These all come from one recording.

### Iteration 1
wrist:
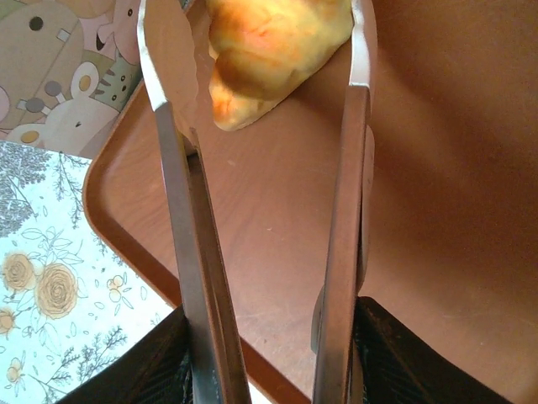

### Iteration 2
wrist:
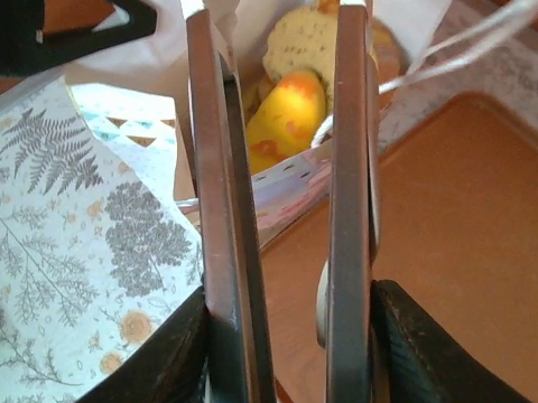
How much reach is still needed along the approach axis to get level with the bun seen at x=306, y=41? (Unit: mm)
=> 267 millimetres
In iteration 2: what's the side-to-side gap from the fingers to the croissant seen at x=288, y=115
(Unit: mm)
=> 2 millimetres to the left
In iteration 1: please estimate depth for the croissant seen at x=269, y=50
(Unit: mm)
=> 156 millimetres
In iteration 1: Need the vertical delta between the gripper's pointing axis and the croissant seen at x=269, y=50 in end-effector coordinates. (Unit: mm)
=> 67 millimetres up
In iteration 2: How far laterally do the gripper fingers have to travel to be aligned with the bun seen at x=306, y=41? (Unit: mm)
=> 12 millimetres to the right
